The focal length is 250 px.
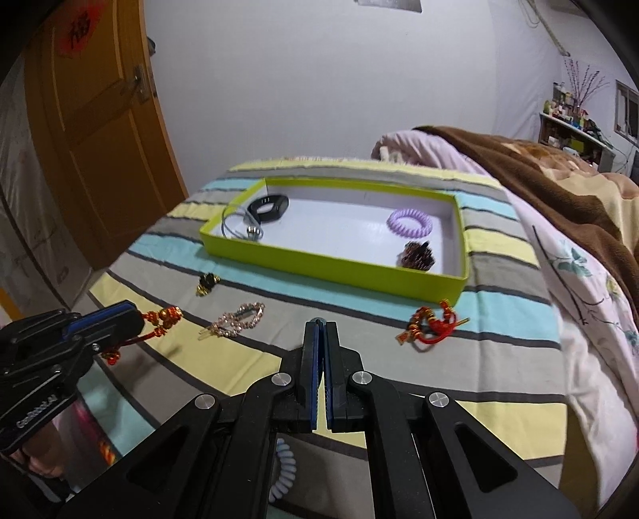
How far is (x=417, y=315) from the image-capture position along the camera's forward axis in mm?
182

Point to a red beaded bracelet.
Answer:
[433, 325]

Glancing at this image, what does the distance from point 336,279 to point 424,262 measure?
0.273 ft

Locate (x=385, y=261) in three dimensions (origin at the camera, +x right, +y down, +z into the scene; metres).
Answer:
(0.067, -0.006, 0.236)

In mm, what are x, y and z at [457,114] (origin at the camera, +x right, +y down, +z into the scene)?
(909, -997, 1176)

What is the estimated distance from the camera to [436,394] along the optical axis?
2.57 inches

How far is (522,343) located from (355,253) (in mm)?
187

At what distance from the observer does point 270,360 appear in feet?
0.573

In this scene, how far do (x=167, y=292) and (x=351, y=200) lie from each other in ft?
0.863

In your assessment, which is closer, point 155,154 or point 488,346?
point 488,346

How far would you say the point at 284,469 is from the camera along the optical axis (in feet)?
0.356

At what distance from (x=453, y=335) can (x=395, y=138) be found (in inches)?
26.43

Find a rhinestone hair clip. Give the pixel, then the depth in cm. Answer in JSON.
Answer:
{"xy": [236, 321], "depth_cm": 20.4}

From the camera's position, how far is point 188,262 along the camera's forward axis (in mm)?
278

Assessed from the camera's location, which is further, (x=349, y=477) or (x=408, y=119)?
(x=408, y=119)

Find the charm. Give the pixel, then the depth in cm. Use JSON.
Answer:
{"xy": [168, 317], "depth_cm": 14.8}

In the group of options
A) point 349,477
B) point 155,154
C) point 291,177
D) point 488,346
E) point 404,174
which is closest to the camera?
point 349,477

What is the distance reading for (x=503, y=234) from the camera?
24.3 centimetres

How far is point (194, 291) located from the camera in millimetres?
240

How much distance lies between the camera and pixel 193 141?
3.700ft
